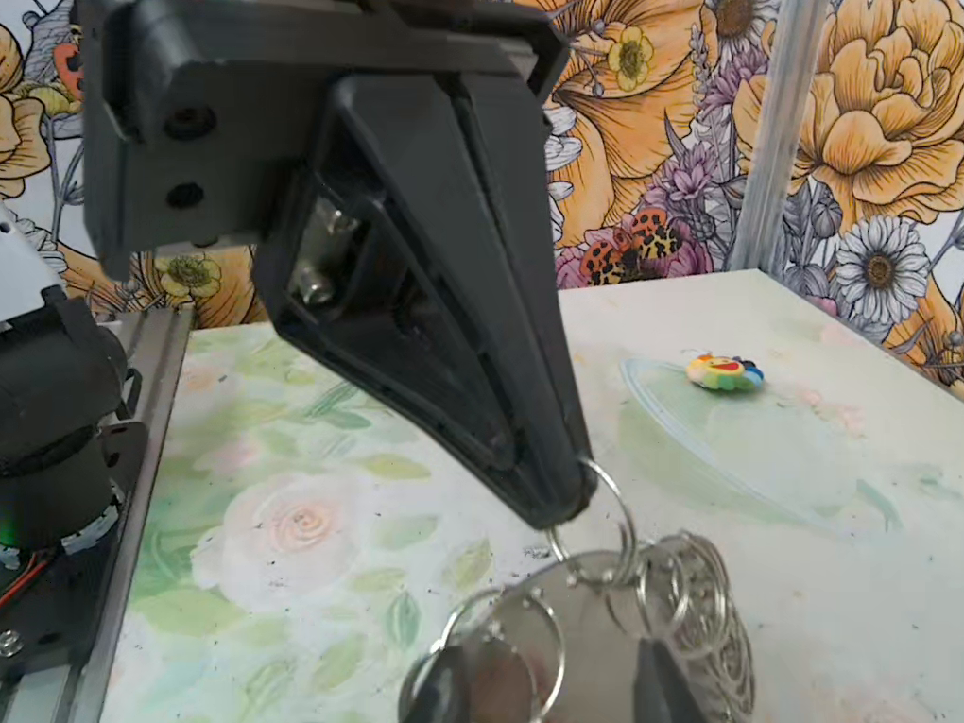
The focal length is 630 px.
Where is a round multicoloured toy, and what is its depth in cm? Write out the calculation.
Pixel: (729, 373)
Opposite edges: (686, 369), (764, 377)
Span in the image = sqrt((764 - 686)**2 + (377 - 369)**2) = 78 px
Physical span ~ 7.3 cm
Distance = focal length * physical span / span in the image = 630 * 7.3 / 78 = 59.0 cm
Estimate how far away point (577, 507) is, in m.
0.117
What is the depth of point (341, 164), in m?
0.115
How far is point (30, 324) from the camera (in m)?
0.336
